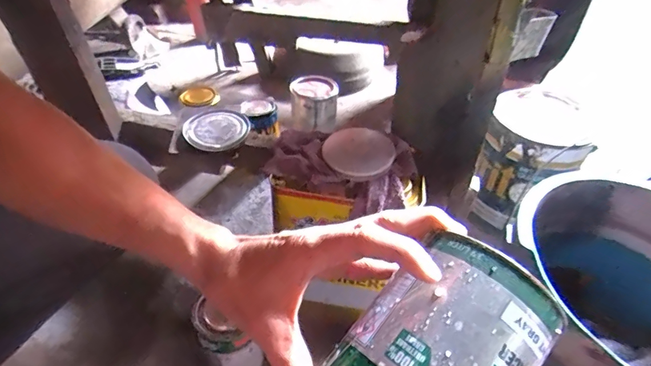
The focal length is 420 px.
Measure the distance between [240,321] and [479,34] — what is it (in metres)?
0.338

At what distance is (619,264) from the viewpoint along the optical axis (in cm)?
52.7

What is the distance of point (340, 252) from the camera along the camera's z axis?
0.250m

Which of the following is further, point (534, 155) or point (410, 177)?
point (534, 155)

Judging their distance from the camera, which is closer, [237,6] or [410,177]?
[410,177]

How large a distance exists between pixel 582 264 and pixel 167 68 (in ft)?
3.588

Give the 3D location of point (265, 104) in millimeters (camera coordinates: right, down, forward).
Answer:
(-109, -143, 762)

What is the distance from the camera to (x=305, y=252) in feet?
0.851

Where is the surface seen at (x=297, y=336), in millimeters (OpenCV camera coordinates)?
(-17, 97, 263)

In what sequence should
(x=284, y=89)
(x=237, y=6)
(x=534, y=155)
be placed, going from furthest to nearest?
(x=284, y=89), (x=237, y=6), (x=534, y=155)

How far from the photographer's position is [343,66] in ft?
3.398

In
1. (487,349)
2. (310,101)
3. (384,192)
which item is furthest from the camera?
(310,101)

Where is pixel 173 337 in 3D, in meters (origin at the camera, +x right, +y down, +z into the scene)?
(-0.213, 0.217, 0.584)

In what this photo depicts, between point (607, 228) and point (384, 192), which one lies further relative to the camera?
point (607, 228)

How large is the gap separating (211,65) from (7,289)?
75.0cm

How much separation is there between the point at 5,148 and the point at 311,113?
60.2 cm

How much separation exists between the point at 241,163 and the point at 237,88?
472mm

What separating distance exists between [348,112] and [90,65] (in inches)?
23.26

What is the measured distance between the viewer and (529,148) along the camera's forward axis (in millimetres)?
597

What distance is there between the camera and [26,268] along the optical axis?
1.889 feet

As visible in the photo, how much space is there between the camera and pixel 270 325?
0.851 ft

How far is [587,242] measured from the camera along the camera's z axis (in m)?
0.542

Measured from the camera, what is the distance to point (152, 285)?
0.634 meters
